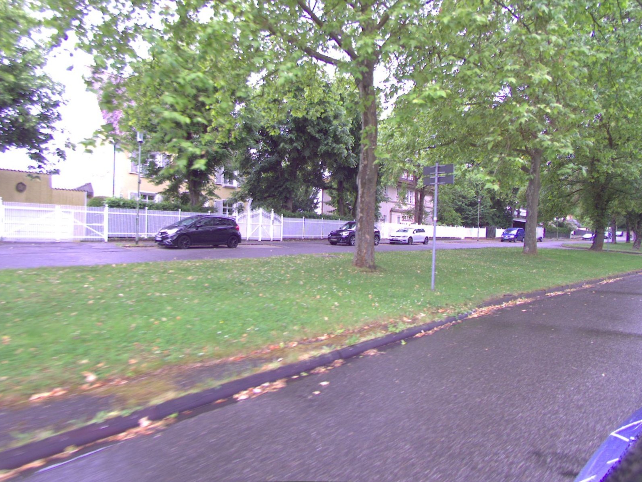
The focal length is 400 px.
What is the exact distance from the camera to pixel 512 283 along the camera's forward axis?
11816 mm

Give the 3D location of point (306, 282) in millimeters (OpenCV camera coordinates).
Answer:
(-336, 883, 8869)

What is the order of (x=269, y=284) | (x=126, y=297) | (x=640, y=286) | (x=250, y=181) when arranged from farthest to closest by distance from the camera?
(x=250, y=181) > (x=640, y=286) > (x=269, y=284) > (x=126, y=297)

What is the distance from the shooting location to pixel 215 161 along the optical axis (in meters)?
24.1

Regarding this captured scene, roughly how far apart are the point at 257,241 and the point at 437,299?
57.8ft

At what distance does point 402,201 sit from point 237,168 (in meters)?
27.9

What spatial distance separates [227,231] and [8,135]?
9.99 metres

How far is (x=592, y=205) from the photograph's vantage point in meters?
29.8

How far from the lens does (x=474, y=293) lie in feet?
30.5

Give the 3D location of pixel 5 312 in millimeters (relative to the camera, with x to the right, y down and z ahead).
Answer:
(-4163, 902, 5081)

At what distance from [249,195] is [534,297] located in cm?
2404

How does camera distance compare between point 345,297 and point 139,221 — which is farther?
point 139,221

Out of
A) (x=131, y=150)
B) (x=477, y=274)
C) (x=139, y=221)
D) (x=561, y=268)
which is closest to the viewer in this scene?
(x=131, y=150)

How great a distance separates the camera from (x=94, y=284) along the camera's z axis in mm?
6952

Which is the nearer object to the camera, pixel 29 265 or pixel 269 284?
pixel 269 284

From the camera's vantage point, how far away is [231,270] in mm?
9463

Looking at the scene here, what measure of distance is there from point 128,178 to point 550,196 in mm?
30661

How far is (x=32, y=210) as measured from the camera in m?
21.2

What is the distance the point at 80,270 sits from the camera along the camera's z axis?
328 inches

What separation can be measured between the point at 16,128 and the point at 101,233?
5.62m

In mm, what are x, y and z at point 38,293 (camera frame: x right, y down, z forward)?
(-4484, 793, 6132)

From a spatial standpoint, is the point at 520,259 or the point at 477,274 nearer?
the point at 477,274

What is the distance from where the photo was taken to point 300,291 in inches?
317
